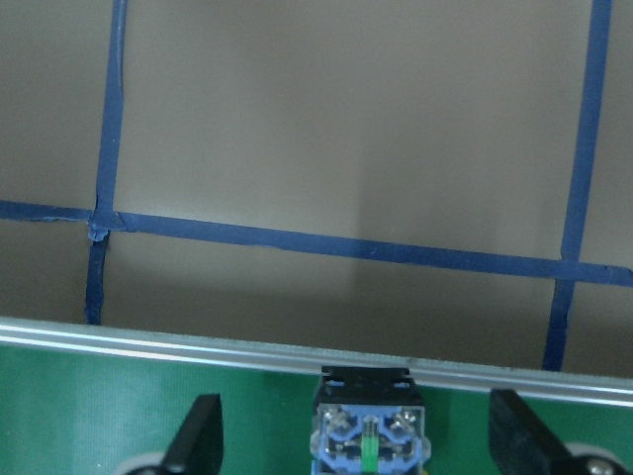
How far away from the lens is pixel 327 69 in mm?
235

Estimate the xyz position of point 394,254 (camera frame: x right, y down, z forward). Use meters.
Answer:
(0.039, 0.009, 0.240)

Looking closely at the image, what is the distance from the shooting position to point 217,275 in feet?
0.799

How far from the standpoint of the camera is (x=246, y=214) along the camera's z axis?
0.241m

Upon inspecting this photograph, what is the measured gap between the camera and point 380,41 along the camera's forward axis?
0.765ft

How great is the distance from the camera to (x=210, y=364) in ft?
0.580

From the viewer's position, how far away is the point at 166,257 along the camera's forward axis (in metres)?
0.244

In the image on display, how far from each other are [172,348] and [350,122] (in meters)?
0.138

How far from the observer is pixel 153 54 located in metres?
0.237

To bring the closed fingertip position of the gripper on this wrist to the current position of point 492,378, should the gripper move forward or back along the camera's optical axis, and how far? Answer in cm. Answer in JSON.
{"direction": "forward", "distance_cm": 2.2}

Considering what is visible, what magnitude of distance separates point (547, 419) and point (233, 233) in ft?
0.538

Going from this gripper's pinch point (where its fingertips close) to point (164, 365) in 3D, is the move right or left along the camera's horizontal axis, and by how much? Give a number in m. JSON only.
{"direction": "left", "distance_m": 0.071}

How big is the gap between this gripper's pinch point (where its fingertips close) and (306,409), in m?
0.025

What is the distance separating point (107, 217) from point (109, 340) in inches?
3.30

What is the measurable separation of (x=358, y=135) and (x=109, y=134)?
130mm

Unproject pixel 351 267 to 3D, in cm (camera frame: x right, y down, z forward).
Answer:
(1.7, 1.6, 24.1)

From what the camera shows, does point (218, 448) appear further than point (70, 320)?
No

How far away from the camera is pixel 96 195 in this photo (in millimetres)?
243

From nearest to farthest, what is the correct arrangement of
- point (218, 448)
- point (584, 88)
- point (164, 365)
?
point (218, 448)
point (164, 365)
point (584, 88)

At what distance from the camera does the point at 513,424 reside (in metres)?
0.127

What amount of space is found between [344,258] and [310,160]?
54 mm

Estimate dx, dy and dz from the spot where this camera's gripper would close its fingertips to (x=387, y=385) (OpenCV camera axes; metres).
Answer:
(0.013, -0.005, 0.004)

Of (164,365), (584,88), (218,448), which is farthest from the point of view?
(584,88)

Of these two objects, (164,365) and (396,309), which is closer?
(164,365)

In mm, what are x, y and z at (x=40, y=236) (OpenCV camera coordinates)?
(-148, -1, 245)

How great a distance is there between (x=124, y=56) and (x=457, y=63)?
0.561ft

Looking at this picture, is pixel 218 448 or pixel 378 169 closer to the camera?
pixel 218 448
